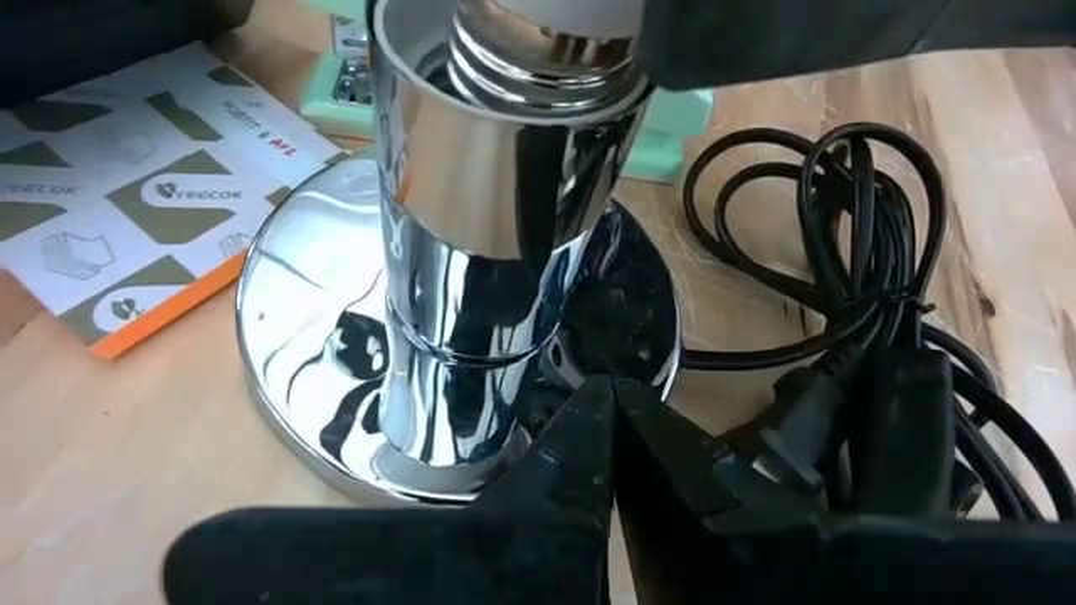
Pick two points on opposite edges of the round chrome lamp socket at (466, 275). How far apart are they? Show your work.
Actual span ≈ 10.0 cm
Edge pixels: (290, 200), (676, 365)
Span in pixels = √((676 − 290)² + (365 − 200)²) = 420 px
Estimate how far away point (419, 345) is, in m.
0.086
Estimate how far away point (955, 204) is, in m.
0.197
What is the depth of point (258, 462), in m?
0.105
